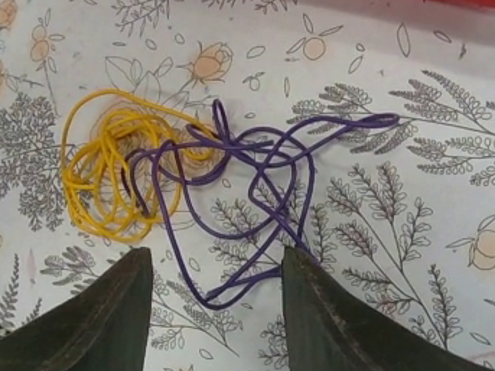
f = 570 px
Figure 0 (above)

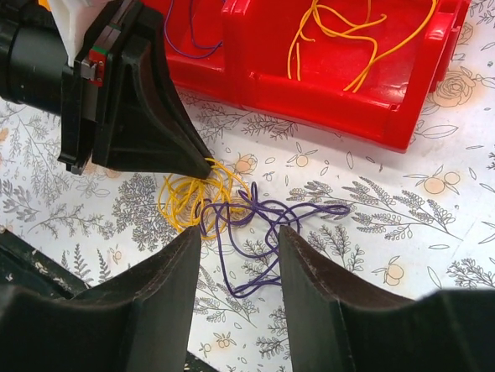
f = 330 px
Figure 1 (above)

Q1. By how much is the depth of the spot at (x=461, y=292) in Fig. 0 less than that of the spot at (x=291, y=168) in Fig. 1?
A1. 5.7 centimeters

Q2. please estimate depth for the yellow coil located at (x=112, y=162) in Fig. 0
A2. 25.9 centimeters

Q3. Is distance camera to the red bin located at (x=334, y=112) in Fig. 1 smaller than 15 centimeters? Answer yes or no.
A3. No

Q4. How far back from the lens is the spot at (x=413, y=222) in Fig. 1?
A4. 21.0 centimeters

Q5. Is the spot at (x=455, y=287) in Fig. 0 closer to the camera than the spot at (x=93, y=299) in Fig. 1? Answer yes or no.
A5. No

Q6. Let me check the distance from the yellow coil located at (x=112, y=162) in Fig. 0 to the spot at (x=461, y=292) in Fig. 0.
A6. 15.6 centimeters

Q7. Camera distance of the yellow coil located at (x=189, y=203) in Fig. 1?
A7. 28.1 centimeters

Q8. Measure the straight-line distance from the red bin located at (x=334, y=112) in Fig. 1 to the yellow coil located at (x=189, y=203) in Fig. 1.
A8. 14.0 centimeters

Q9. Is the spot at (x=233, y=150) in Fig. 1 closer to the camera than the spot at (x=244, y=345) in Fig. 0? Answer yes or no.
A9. No

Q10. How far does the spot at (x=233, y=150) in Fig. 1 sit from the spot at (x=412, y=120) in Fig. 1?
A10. 14.0 centimeters

